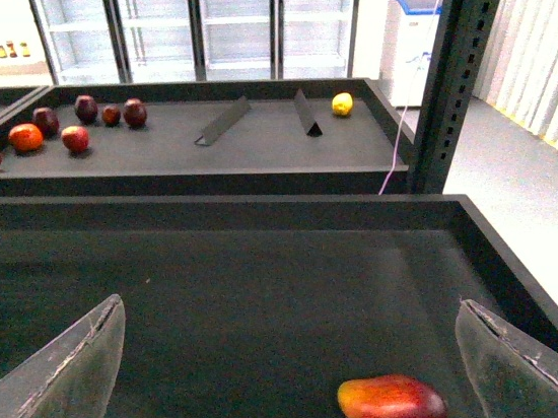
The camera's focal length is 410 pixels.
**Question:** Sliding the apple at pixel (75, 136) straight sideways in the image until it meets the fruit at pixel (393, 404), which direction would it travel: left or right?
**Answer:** right

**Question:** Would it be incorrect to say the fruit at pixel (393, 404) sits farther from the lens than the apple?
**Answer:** yes

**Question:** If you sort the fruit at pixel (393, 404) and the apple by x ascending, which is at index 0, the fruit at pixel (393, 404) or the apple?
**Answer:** the apple

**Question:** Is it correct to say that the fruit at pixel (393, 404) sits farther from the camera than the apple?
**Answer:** no

